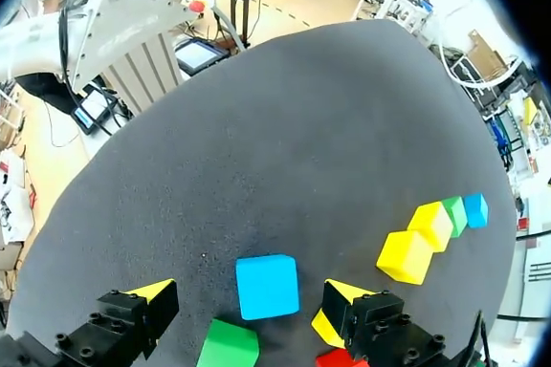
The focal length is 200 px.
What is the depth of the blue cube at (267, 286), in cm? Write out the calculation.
Physical size ~ 2.9 cm
Opposite edges: (237, 290), (297, 283)
Apparent size = sqrt((297 - 237)**2 + (290 - 283)**2) = 60 px
Depth = focal length * physical size / apparent size = 200 * 2.9 / 60 = 9.7 cm
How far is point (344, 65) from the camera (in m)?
0.161
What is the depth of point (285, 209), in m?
0.132
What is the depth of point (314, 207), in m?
0.133
